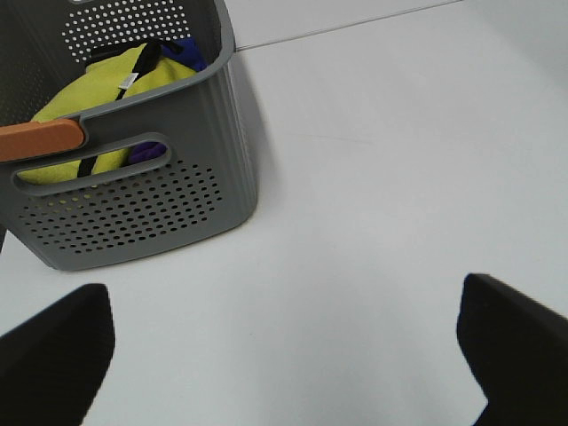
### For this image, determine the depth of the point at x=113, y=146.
The point at x=113, y=146 lies at roughly 311mm from the camera.

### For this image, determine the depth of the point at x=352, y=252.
The point at x=352, y=252 lies at roughly 412mm from the camera.

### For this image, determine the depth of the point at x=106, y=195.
The point at x=106, y=195 lies at roughly 357mm from the camera.

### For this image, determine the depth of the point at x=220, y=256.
The point at x=220, y=256 lies at roughly 428mm from the camera.

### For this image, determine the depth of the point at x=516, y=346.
The point at x=516, y=346 lies at roughly 96mm from the camera.

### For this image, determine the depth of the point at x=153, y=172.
The point at x=153, y=172 lies at roughly 350mm from the camera.

